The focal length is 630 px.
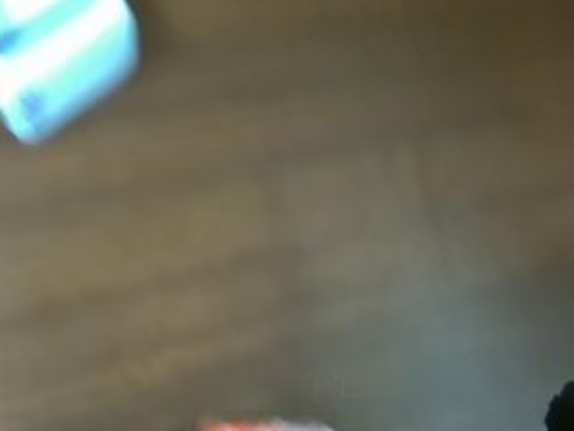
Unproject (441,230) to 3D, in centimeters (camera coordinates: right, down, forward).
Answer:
(9.9, 1.0, 42.0)

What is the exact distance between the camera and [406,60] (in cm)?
44.0

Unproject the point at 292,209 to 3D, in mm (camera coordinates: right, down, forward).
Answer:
(2, -4, 392)

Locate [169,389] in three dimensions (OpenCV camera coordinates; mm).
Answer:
(-66, 97, 348)

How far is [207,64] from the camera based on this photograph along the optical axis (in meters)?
0.395

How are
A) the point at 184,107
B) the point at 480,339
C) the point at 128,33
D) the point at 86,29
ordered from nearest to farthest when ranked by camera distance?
the point at 86,29 < the point at 128,33 < the point at 184,107 < the point at 480,339

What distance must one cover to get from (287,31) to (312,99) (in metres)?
0.049

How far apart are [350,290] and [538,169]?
167 millimetres

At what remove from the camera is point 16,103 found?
0.309 m

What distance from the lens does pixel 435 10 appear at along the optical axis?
1.496ft

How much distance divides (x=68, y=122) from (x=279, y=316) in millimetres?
170

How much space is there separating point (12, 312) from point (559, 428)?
30.2 cm

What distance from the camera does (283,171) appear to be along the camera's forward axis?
1.298 ft

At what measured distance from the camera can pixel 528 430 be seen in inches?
16.15

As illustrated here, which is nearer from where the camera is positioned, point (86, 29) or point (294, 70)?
point (86, 29)

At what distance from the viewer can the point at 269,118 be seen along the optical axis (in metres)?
0.400

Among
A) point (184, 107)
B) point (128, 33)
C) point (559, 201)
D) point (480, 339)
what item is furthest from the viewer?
point (559, 201)

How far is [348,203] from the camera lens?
0.404 m

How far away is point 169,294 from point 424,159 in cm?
19.2

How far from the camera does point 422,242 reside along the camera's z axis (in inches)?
16.31

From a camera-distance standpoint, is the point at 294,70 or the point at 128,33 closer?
the point at 128,33

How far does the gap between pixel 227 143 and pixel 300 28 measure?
99mm

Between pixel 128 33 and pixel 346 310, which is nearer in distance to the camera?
pixel 128 33
